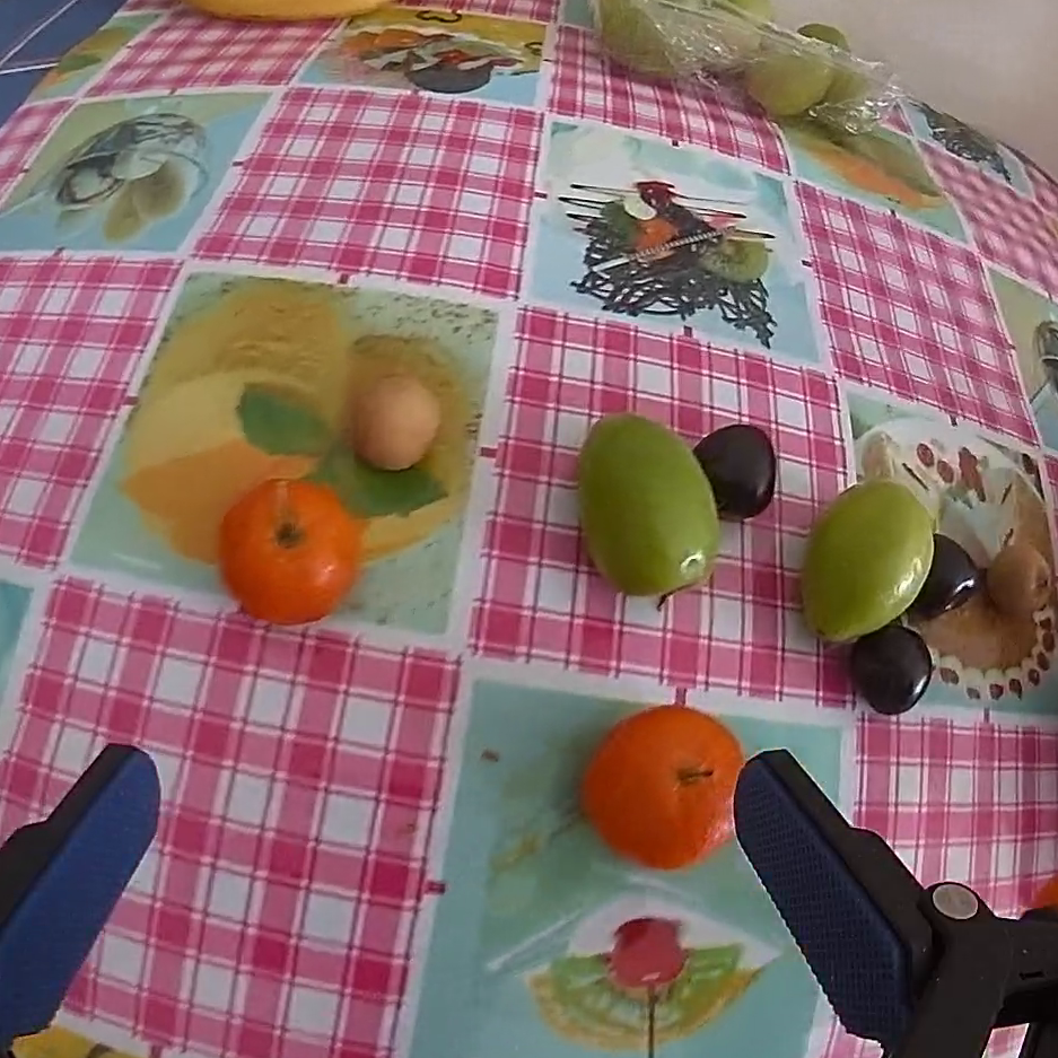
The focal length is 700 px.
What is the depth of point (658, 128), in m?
0.270
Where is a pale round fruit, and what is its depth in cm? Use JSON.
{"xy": [394, 421], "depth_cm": 18.4}
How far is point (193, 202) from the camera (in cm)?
24.0
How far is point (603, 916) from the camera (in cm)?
15.5
